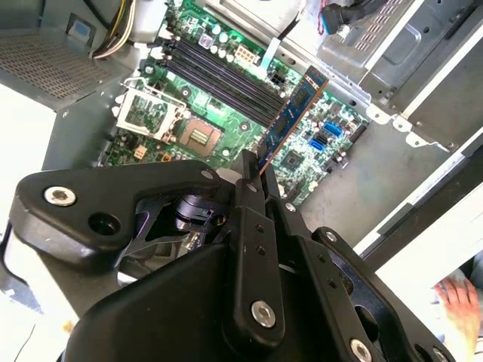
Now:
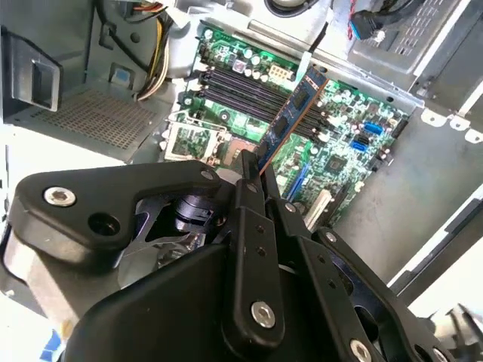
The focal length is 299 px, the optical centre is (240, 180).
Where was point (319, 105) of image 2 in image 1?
[282, 96]
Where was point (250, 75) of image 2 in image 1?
[216, 53]
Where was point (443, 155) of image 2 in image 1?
[391, 162]
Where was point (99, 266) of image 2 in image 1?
on the gripper
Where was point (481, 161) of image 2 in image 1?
[422, 170]
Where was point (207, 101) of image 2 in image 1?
[169, 73]
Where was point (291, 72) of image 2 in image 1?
[258, 57]
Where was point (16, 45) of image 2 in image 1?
out of view
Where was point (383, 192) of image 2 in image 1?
[333, 194]
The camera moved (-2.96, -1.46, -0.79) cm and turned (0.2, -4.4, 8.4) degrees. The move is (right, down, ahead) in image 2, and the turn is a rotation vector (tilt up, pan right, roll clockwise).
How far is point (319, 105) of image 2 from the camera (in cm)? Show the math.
Same point in image 1: (282, 96)
Lens distortion: small
Without the rotation = (282, 96) rotated by (-0.2, 4.4, -8.4) degrees = (293, 89)
Shift in x = 293 - 319 = -26 px
Pixels from centre = 293 - 240 = 53 px
Depth = (focal length * move right - pixels from centre * move ahead) / shift = (299 * (-2.96) - 53 * (-0.79)) / (-26) = (-885.04 - (-41.87)) / (-26) = -843.17 / (-26) = 32.4 cm
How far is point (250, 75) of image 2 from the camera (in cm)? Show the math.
Same point in image 1: (216, 53)
Lens distortion: small
Without the rotation = (216, 53) rotated by (-0.2, 4.4, -8.4) degrees = (221, 58)
Shift in x = 221 - 250 = -29 px
Pixels from centre = 221 - 240 = -19 px
Depth = (focal length * move right - pixels from centre * move ahead) / shift = (299 * (-2.96) - (-19) * (-0.79)) / (-29) = (-885.04 - 15.01) / (-29) = -900.05 / (-29) = 31.0 cm
